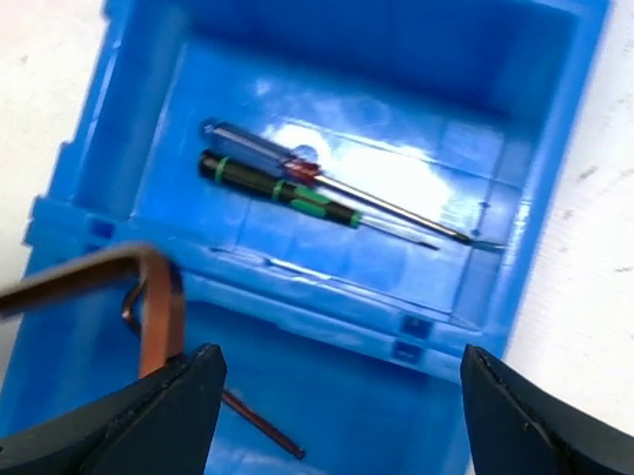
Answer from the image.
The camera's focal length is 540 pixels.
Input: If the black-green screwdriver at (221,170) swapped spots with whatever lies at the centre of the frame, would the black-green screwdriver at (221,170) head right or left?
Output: right
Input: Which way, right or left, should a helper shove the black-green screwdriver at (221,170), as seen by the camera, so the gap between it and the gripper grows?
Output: left
